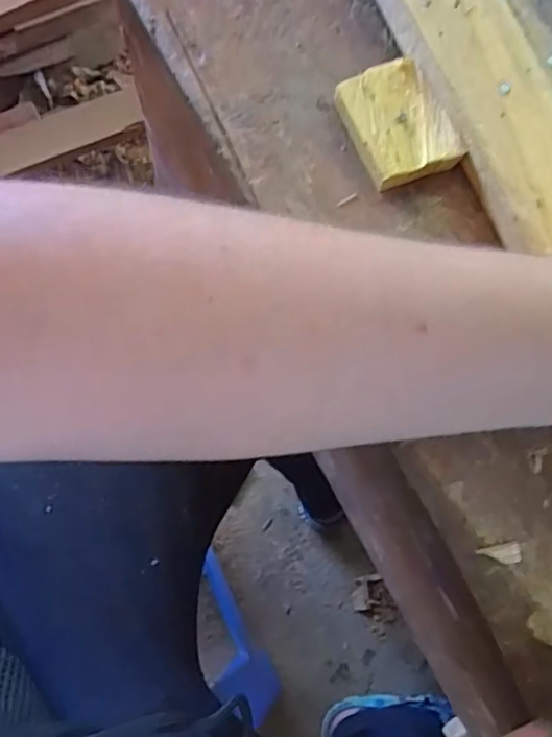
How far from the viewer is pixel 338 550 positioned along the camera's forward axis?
2.934ft

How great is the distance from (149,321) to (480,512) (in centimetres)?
14.4

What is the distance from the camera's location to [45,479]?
35.9 centimetres

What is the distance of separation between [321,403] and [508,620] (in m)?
0.12

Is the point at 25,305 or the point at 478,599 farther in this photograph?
the point at 478,599

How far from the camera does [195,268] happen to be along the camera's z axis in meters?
0.17

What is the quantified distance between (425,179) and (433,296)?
0.353 feet

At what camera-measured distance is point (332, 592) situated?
0.89 metres

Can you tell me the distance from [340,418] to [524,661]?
0.12 m

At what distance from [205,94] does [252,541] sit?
0.73m

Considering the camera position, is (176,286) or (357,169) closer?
(176,286)

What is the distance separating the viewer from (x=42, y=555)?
1.170ft

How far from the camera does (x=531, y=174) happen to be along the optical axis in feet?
0.81

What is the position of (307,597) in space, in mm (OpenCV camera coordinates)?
(44, 320, 890)

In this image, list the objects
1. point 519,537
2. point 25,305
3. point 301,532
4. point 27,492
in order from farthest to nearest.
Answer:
point 301,532 > point 27,492 > point 519,537 > point 25,305

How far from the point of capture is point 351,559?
2.927 feet

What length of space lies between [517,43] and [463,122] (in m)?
0.04

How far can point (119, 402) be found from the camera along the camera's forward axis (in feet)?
0.59

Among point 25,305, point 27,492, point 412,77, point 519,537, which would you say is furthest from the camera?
point 27,492

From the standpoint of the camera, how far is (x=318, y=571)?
2.937 feet

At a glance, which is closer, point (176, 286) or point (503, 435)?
point (176, 286)

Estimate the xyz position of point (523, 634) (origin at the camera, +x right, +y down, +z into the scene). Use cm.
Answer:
(9.1, 9.8, 23.3)

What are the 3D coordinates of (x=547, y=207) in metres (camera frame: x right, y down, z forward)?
(0.105, -0.062, 0.245)
